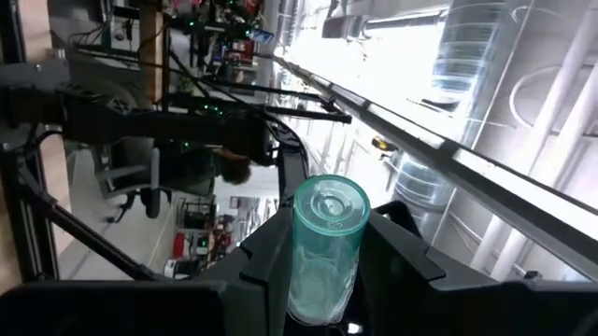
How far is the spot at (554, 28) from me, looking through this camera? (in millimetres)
Around 1902 mm.
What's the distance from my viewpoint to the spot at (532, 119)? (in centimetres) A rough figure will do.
It's roughly 203 cm from the lens.
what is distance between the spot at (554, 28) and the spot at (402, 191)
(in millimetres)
That's roughly 1708 mm.
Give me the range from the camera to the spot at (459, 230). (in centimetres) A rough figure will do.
It's roughly 274 cm from the lens.
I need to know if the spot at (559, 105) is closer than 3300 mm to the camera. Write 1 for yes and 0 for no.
1
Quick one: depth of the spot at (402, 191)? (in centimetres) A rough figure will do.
Its depth is about 305 cm.
